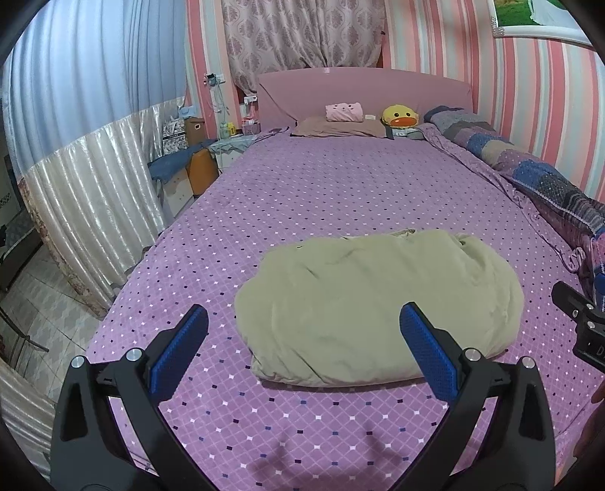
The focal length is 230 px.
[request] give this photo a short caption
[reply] a bundled cloth lies on a bed while a gripper reaches in from the bottom of the frame.
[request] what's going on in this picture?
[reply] a gripper with two blue-padded jaws is over a bed in a bedroom with striped wallpaper and curtains, and a folded piece of fabric is lying in front of it.
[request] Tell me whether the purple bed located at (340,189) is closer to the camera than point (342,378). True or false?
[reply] False.
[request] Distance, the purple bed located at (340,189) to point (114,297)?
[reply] Approximately 147.1 cm.
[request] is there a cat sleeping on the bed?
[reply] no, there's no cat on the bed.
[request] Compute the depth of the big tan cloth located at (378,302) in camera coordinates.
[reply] Approximately 30.7 cm.
